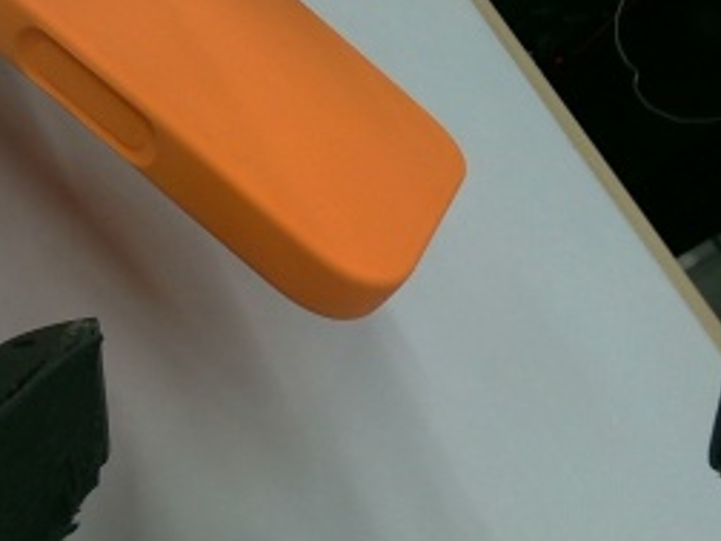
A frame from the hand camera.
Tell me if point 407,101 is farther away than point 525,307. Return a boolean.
False

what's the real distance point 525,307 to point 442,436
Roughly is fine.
9 cm

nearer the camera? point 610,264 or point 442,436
Point 442,436

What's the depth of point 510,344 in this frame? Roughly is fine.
25 cm

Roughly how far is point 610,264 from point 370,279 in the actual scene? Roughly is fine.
28 cm

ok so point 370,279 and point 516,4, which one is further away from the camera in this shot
Point 516,4

